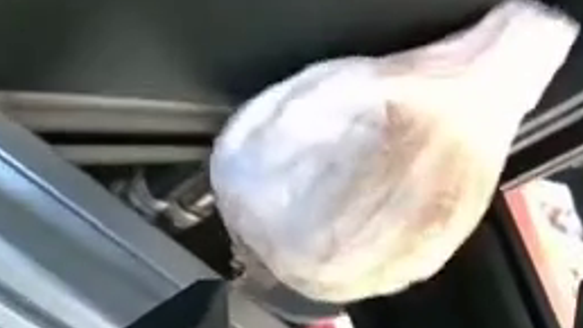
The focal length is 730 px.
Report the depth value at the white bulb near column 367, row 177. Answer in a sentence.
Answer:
The distance from the camera to the white bulb near column 367, row 177 is 0.110 m.
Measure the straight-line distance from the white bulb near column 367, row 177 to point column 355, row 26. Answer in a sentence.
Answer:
The straight-line distance between the white bulb near column 367, row 177 and point column 355, row 26 is 0.025 m.
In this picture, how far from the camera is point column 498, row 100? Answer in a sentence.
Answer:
The distance between the lens and point column 498, row 100 is 0.117 m.
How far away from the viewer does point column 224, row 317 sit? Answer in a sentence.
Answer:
Relative to the camera, point column 224, row 317 sits at a depth of 0.099 m.
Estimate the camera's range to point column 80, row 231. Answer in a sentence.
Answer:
From where the picture was taken, point column 80, row 231 is about 0.110 m away.
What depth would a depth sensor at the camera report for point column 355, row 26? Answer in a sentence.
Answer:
Measured from the camera, point column 355, row 26 is 0.118 m away.
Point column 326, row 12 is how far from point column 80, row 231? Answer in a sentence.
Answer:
The real-world distance between point column 80, row 231 and point column 326, row 12 is approximately 0.048 m.
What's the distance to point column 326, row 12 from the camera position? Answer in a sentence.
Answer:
Measured from the camera, point column 326, row 12 is 0.109 m away.
